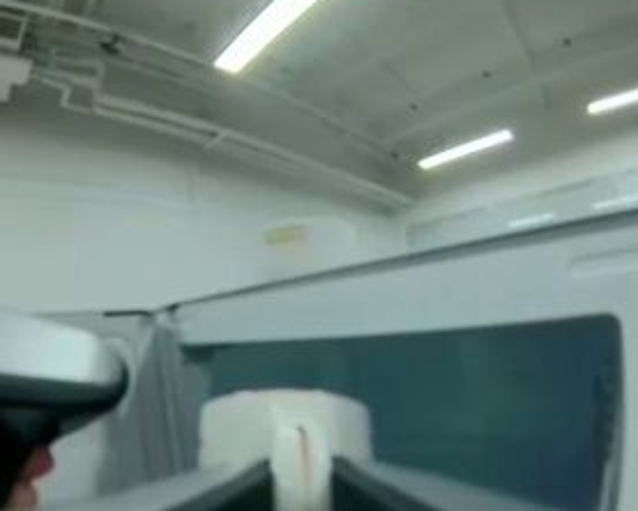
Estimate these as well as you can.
Input: What's the z-distance of the point at <171, 153> from the camera?
1: 3.4 meters
2: 2.2 meters
3: 1.4 meters
Output: 1
Input: Need depth of the point at <171, 463> from the camera.
1: 0.2 meters
2: 0.1 meters
Output: 1
Input: Where along the depth axis is the point at <477, 155>, counting from the camera?
1: 3.3 meters
2: 8.5 meters
3: 5.3 meters
Output: 3
Input: What's the as-the-crow-flies distance from the point at <558, 166> to the point at <279, 109>?
1: 3.9 meters
2: 6.8 meters
Output: 1
